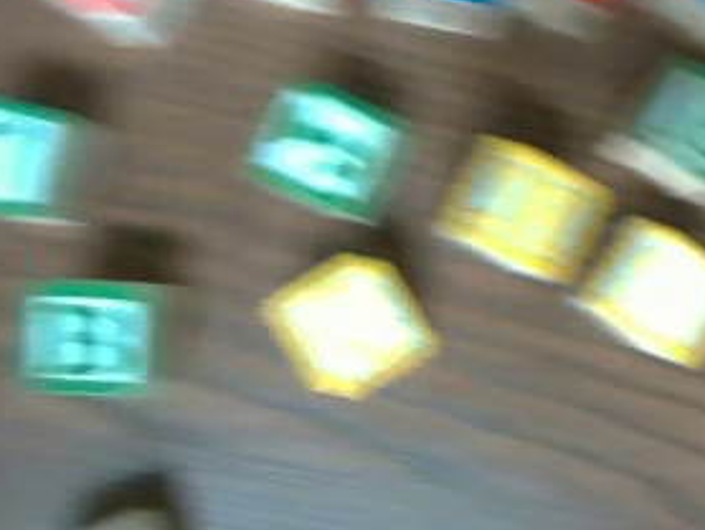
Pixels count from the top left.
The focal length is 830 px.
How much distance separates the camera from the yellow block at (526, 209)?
Around 23.1 centimetres
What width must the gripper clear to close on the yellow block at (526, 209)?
Around 3.3 centimetres
